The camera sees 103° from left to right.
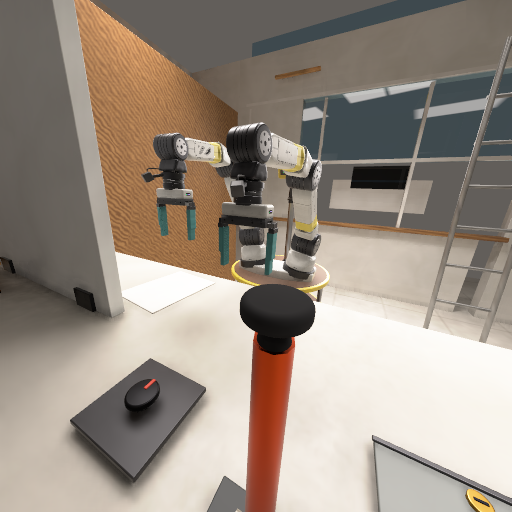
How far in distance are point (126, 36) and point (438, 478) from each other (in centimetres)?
225.5

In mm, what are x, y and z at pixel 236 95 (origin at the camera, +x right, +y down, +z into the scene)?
(-299, -2460, 3064)

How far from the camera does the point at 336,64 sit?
2456 mm

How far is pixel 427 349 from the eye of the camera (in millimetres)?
517

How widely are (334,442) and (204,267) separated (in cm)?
221.4

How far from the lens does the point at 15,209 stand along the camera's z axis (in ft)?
2.276

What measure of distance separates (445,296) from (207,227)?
3102 millimetres

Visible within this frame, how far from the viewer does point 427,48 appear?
2.101 meters

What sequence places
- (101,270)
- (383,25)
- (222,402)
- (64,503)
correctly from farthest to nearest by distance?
1. (383,25)
2. (101,270)
3. (222,402)
4. (64,503)

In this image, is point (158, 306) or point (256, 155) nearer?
point (256, 155)

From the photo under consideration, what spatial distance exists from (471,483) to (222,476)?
32.1 centimetres

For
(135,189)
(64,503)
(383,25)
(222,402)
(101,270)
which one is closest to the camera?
(64,503)

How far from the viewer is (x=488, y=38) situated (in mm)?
1916

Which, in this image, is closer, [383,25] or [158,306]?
[158,306]

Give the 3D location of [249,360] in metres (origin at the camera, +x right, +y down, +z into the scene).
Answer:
(-0.015, 0.239, 0.456)

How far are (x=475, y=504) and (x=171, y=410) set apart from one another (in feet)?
1.346

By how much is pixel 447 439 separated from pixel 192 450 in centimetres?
40.1

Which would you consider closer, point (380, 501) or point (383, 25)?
point (380, 501)

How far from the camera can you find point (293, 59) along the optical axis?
2.635 m

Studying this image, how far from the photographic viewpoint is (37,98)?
0.481 m

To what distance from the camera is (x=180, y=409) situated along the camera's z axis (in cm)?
32.8

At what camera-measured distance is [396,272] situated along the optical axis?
2.713 m

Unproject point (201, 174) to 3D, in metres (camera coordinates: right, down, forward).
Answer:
(-0.571, -0.854, 2.094)
